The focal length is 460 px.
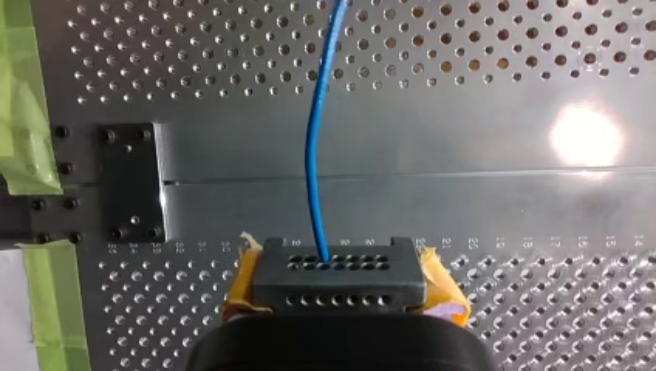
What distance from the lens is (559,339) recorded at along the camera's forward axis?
367mm

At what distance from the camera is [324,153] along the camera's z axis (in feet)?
1.197

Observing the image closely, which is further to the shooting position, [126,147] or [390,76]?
[126,147]

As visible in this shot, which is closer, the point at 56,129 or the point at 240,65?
the point at 240,65

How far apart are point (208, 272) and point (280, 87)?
16.6 centimetres

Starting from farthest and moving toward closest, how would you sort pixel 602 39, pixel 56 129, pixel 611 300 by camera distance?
1. pixel 56 129
2. pixel 611 300
3. pixel 602 39

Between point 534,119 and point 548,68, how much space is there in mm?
37

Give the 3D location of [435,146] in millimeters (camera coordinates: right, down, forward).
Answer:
(80, -40, 354)

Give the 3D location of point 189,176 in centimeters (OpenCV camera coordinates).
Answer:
(-11.5, -1.8, 38.1)

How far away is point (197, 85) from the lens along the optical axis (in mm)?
367

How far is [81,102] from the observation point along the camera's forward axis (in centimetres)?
38.2

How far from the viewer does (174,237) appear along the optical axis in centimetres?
39.1

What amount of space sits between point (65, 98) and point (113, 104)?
4.2 centimetres

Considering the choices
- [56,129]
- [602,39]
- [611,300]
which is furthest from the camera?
[56,129]

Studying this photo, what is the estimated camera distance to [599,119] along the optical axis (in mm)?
338

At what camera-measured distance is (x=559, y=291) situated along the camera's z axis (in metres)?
0.361

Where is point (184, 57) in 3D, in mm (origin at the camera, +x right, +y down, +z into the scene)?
(-115, -111, 369)

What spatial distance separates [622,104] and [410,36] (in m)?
0.159

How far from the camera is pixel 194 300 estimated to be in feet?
1.305

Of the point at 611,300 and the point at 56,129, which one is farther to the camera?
the point at 56,129

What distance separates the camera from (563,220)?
13.86 inches

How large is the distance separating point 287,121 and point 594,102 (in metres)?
0.226

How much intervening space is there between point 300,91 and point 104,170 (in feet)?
0.576
